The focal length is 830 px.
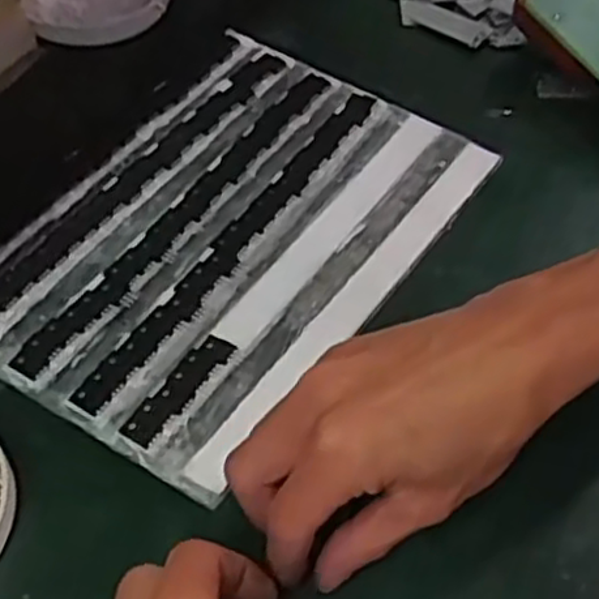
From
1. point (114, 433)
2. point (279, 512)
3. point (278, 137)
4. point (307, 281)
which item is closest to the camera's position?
point (279, 512)

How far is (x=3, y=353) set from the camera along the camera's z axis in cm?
40.9

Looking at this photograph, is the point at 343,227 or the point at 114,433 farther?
the point at 343,227

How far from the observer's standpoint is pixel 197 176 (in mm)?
457

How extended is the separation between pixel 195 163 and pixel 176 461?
0.170m

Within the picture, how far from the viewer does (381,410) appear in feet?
0.923

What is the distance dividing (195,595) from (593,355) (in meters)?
0.163

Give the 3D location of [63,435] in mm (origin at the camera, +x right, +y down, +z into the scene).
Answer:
(-102, 60, 382)

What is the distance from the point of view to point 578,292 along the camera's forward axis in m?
0.309

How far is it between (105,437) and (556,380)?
199mm

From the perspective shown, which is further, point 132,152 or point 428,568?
point 132,152

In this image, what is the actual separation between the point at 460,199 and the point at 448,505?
0.191 m

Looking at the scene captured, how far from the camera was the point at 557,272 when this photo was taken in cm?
32.2

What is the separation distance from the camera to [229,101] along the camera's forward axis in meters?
0.489

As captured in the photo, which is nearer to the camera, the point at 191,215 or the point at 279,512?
the point at 279,512

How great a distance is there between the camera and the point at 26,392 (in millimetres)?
397

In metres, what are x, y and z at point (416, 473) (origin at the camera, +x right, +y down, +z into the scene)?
(0.041, 0.060, 0.284)

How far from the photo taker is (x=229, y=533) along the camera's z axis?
0.351 metres

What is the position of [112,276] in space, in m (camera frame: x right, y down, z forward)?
(-0.088, -0.010, 0.424)

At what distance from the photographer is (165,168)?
462 millimetres

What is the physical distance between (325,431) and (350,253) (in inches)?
6.38

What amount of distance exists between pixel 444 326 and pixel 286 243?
0.480 feet

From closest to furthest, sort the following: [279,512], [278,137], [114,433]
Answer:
[279,512]
[114,433]
[278,137]
